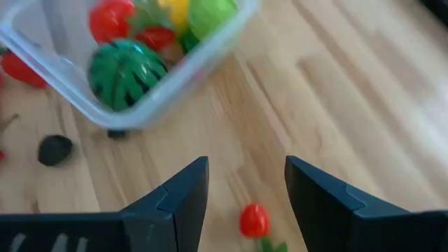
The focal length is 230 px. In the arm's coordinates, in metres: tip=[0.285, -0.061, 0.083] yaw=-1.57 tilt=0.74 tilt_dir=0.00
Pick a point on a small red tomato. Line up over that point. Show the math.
Small red tomato: pixel (254, 218)
Spot straight below the gripper: (239, 188)
Gap right in the image ≈ 0.010 m
Gap up in the image ≈ -0.024 m
Image right, in the arm's axes = (cos(yaw), sin(yaw)) = (cos(-1.57), sin(-1.57)) = (0.001, -1.000)
Image up, in the arm's axes = (-sin(yaw), cos(yaw)) = (1.000, 0.001)
Move = gap right * image right + gap up * image up = 0.010 * (0.001, -1.000) + (-0.024) * (1.000, 0.001) = (-0.024, -0.010) m
Target = tip + move = (0.285, -0.061) + (-0.024, -0.010) = (0.261, -0.071) m
Distance to move = sqrt((-0.024)^2 + (-0.010)^2) = 0.026 m
Lined up before the move (within 0.02 m)? 0.026 >= 0.02, so no
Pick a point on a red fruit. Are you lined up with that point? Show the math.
Red fruit: pixel (157, 37)
Spot straight below the gripper: (239, 188)
Gap right in the image ≈ -0.073 m
Gap up in the image ≈ 0.126 m
Image right, in the arm's axes = (cos(yaw), sin(yaw)) = (cos(-1.57), sin(-1.57)) = (0.001, -1.000)
Image up, in the arm's axes = (-sin(yaw), cos(yaw)) = (1.000, 0.001)
Move = gap right * image right + gap up * image up = -0.073 * (0.001, -1.000) + 0.126 * (1.000, 0.001) = (0.126, 0.073) m
Target = tip + move = (0.285, -0.061) + (0.126, 0.073) = (0.411, 0.012) m
Distance to move = sqrt(0.126^2 + 0.073^2) = 0.146 m
Lined up (within 0.02 m)? 0.146 >= 0.02, so no
